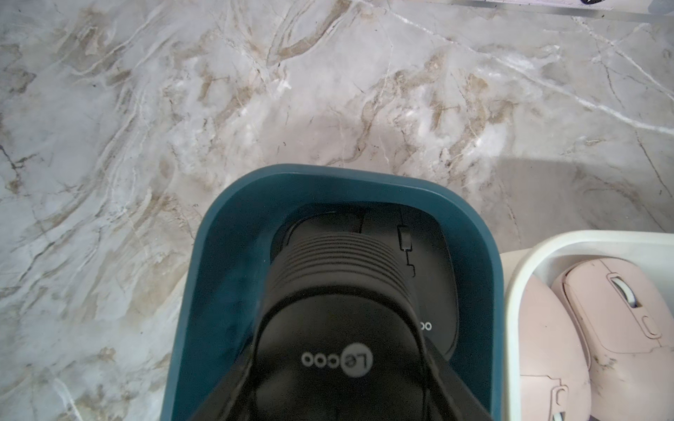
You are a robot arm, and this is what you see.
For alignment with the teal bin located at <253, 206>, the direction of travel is left.
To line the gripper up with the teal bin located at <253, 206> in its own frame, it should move 4.9 cm to the left and 2.8 cm up.
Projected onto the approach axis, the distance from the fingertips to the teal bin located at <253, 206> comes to 7.3 cm.
